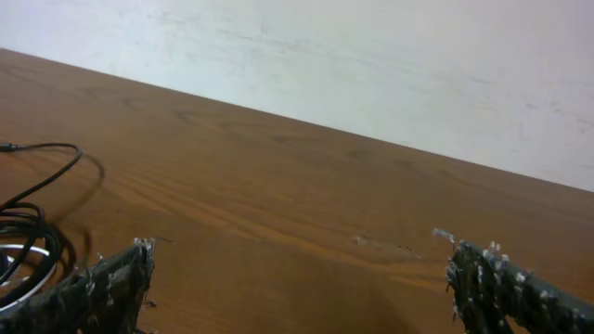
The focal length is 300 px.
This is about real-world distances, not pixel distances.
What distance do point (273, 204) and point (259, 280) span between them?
4.58 inches

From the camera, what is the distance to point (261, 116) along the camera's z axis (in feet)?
2.037

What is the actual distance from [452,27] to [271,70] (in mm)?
326

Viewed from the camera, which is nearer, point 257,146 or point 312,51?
point 257,146

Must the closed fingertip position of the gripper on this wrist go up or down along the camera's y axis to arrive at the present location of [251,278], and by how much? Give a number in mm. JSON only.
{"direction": "down", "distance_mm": 74}

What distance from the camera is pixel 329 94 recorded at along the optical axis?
595mm

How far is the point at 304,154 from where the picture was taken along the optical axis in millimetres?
512

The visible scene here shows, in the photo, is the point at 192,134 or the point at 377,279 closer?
the point at 377,279

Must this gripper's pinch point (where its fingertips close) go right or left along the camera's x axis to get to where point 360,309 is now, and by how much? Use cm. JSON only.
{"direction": "right", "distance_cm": 6.2}

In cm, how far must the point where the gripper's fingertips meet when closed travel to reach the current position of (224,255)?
23.1

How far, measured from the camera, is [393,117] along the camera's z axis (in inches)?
23.10

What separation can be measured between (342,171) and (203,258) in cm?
26.5

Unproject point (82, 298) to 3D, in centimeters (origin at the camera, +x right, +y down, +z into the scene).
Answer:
(-4.7, 2.9, 6.6)

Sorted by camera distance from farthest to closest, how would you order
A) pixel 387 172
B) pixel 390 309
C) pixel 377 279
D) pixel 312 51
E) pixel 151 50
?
1. pixel 151 50
2. pixel 312 51
3. pixel 387 172
4. pixel 377 279
5. pixel 390 309

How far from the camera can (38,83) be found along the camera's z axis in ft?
1.924

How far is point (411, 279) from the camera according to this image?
0.319 metres

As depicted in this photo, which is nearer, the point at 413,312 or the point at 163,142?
the point at 413,312

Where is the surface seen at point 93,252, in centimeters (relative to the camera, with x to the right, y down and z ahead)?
(-19.0, 8.3, 28.3)

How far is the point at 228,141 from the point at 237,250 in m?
0.240

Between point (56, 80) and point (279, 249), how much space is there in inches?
23.99

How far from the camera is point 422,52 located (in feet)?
1.712

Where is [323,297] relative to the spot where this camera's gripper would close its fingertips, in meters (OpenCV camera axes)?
(0.028, 0.090, 0.189)

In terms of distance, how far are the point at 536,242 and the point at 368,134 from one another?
322 mm

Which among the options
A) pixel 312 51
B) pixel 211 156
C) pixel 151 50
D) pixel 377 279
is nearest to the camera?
pixel 377 279

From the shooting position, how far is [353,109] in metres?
0.598

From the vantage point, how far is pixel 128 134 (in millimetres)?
478

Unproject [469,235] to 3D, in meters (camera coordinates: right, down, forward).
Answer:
(0.233, 0.093, 0.397)
